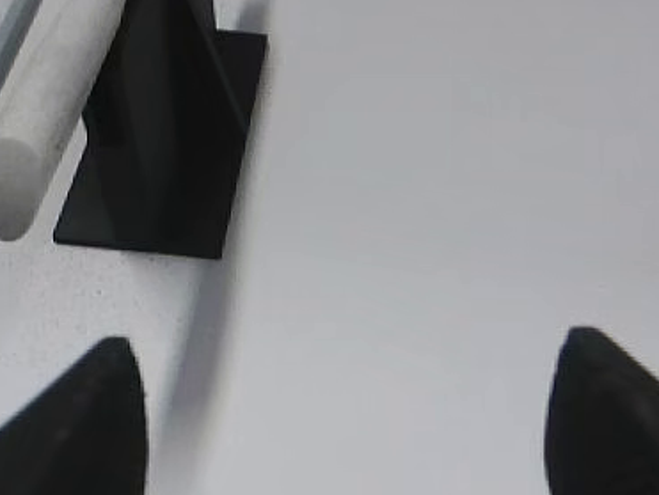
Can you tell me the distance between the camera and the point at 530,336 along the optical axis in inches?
15.46

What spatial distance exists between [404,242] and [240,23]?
17.5 centimetres

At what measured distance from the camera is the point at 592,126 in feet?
1.53

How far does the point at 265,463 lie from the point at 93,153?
0.473 ft

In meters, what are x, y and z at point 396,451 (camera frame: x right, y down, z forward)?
(0.028, 0.084, 0.359)

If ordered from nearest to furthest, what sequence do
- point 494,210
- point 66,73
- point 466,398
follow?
1. point 66,73
2. point 466,398
3. point 494,210

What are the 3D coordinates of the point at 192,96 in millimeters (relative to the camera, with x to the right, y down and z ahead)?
(-67, -74, 427)

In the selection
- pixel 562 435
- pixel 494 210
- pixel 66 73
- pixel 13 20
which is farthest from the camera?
pixel 13 20

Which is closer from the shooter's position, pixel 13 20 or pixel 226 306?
pixel 226 306

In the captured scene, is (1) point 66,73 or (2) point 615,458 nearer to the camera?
(2) point 615,458

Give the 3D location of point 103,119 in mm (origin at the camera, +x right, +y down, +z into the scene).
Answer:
(-88, -50, 342)

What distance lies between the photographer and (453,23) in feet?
1.67

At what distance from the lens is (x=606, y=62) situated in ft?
1.63

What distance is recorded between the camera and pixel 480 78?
0.48 m

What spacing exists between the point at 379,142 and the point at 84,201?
15.0 centimetres

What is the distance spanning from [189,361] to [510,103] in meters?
0.23

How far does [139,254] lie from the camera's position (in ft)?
1.34

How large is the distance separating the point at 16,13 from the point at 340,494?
32.4cm

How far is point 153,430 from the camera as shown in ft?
1.18

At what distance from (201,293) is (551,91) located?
0.747 ft

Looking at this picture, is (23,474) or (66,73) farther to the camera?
(66,73)

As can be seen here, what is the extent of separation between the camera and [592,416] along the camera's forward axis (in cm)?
10.3

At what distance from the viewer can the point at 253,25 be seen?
0.50 metres
